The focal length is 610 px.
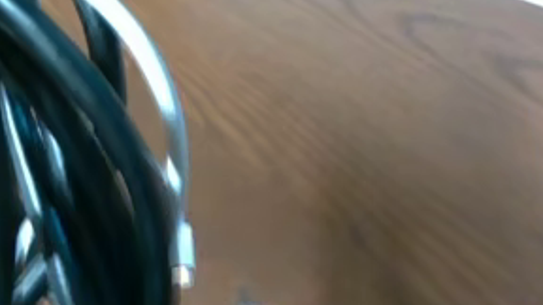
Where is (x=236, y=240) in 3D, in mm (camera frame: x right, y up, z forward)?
(-28, -67, 473)

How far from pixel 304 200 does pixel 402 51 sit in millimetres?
216

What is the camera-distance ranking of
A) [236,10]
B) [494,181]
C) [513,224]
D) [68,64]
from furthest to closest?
[236,10], [494,181], [513,224], [68,64]

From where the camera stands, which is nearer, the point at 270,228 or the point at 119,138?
the point at 119,138

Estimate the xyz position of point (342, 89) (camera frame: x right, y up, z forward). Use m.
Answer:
(0.063, 0.059, 0.595)

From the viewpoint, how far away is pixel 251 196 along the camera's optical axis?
503 mm

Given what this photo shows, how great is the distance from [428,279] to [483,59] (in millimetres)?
259

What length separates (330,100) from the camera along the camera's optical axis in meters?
0.585

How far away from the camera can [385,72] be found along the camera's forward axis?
609mm

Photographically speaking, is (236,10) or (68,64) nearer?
(68,64)

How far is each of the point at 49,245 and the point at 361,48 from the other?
0.574 metres

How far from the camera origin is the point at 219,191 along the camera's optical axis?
510 millimetres

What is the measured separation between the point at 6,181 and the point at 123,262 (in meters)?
0.023

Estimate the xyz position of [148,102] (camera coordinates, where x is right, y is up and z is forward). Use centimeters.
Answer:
(-12.3, 5.0, 59.9)

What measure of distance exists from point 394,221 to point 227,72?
24.1cm

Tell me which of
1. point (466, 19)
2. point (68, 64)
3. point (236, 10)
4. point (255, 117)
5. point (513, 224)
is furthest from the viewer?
point (236, 10)

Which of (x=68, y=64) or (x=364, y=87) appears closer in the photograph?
(x=68, y=64)

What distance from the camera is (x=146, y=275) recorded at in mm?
98

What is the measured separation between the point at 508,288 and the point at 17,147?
404 mm

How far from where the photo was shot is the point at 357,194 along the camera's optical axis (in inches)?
19.68

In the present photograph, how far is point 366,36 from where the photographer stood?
656 mm

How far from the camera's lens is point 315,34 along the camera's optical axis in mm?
664

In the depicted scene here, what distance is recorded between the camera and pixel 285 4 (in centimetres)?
71.2
